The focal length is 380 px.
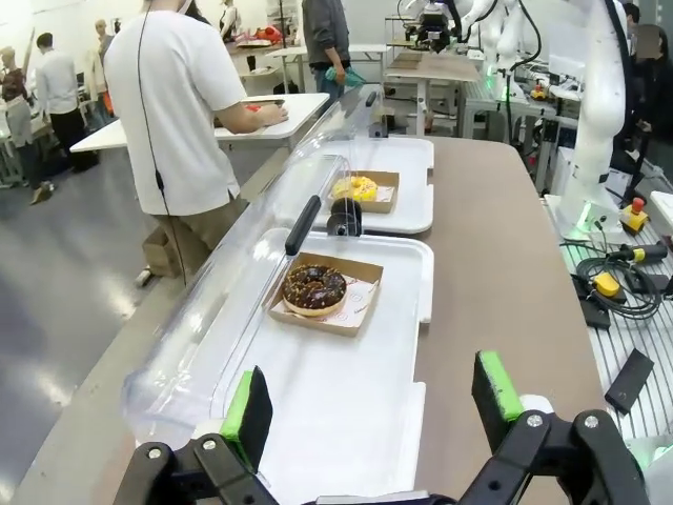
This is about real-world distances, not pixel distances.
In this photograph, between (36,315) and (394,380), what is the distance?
2334 mm

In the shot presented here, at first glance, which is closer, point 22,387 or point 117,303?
point 22,387

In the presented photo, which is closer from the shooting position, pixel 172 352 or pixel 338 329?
pixel 172 352

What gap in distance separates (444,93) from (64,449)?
16.103 feet

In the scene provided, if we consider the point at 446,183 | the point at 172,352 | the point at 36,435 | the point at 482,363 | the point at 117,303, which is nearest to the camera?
the point at 482,363

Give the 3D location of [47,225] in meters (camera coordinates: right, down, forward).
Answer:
(-2.518, -0.275, 2.668)

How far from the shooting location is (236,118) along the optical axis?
98.9cm

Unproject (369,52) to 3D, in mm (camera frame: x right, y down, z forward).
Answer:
(339, -2006, 3358)

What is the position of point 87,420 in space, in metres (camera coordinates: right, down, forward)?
(-1.041, 0.687, 1.263)

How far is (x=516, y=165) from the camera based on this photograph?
0.919 metres

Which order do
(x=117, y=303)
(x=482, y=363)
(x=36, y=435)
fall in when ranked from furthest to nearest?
(x=117, y=303) > (x=36, y=435) > (x=482, y=363)

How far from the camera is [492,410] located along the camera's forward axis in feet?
0.351

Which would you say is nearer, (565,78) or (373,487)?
(373,487)

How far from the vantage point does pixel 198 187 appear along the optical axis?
3.318 ft

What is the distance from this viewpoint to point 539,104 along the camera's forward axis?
2.026 metres

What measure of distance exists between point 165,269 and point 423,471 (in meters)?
1.987

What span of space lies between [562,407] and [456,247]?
0.338m

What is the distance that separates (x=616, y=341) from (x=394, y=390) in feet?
1.774

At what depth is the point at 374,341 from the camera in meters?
0.491

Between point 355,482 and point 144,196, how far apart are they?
3.321 feet

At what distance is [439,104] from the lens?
425.4cm

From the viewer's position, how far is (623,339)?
0.616 meters

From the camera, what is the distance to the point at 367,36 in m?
3.962
